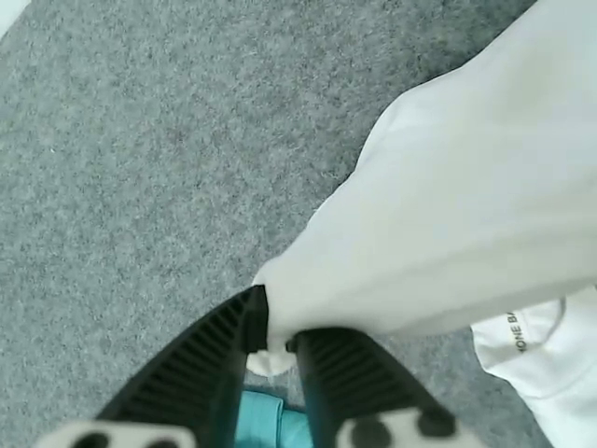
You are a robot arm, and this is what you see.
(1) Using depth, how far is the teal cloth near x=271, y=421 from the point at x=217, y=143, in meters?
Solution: approximately 0.148 meters
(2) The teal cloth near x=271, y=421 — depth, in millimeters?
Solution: approximately 222 millimeters
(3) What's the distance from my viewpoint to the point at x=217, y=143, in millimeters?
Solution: approximately 227 millimeters
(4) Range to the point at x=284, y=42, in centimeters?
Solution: approximately 21.1 centimeters
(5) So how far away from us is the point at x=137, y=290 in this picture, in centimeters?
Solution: approximately 24.9 centimeters
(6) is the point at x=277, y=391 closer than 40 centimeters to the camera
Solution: yes
